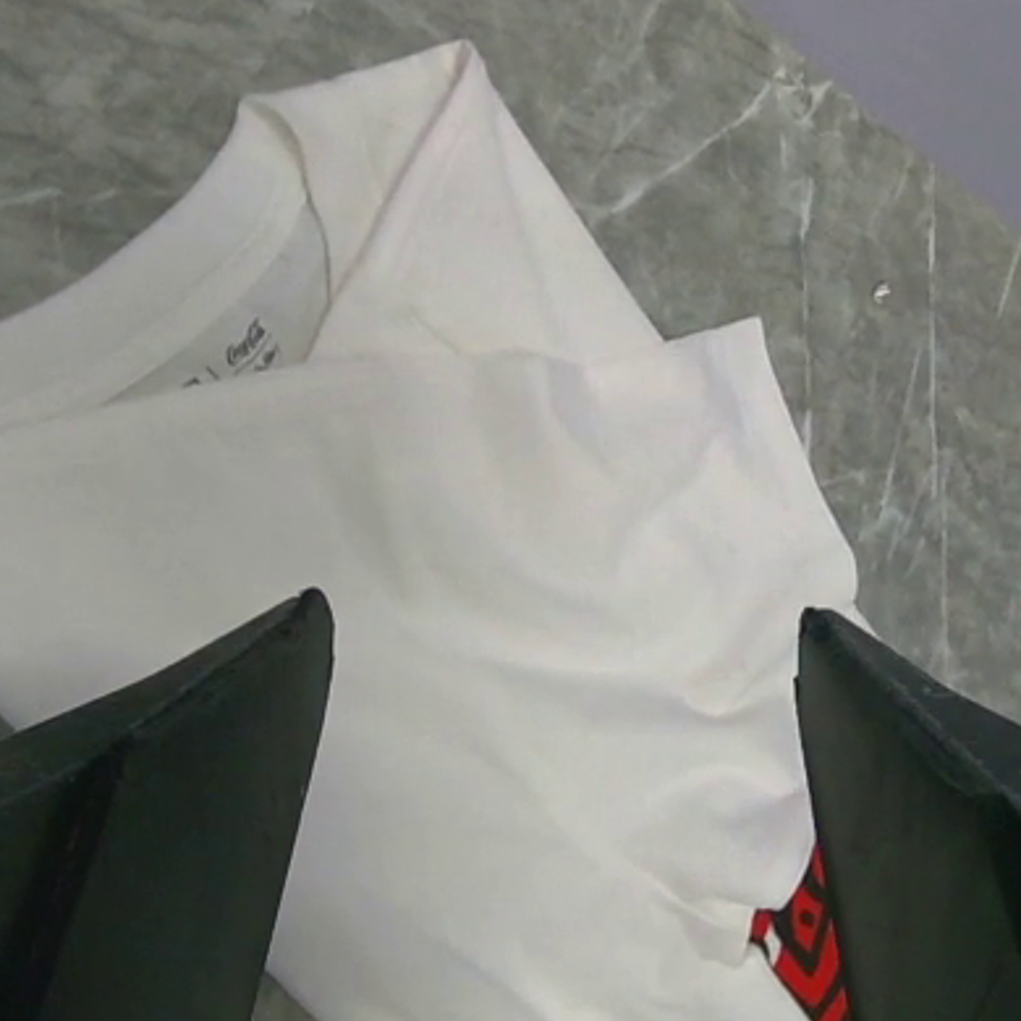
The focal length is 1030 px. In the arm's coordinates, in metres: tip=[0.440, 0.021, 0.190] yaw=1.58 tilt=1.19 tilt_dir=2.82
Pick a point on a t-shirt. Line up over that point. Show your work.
T-shirt: at (370, 375)
Where the gripper would land: (188, 658)
Offset right in the image ~ 0.048 m
Offset up in the image ~ 0.091 m
Image right, in the arm's axes = (cos(yaw), sin(yaw)) = (cos(1.58), sin(1.58)) = (-0.009, 1.000)
Image up, in the arm's axes = (-sin(yaw), cos(yaw)) = (-1.000, -0.009)
Move = offset right * image right + offset up * image up = 0.048 * (-0.009, 1.000) + 0.091 * (-1.000, -0.009) = (-0.091, 0.047) m
Goal = tip + move = (0.440, 0.021) + (-0.091, 0.047) = (0.349, 0.068) m
Length of the move = sqrt((-0.091)**2 + 0.047**2) = 0.102 m
Lined up already (within 0.02 m)? 0.102 >= 0.02, so no
